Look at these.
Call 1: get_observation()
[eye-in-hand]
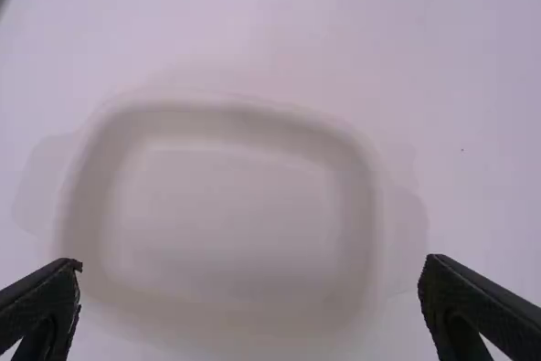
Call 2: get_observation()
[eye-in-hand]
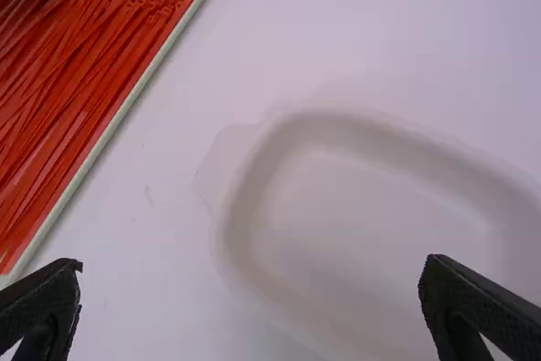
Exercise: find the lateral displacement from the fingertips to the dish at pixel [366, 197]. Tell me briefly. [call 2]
Approximately 0.08 metres to the right.
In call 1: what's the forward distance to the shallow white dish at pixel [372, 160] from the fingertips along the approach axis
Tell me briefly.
Around 0.12 metres to go.
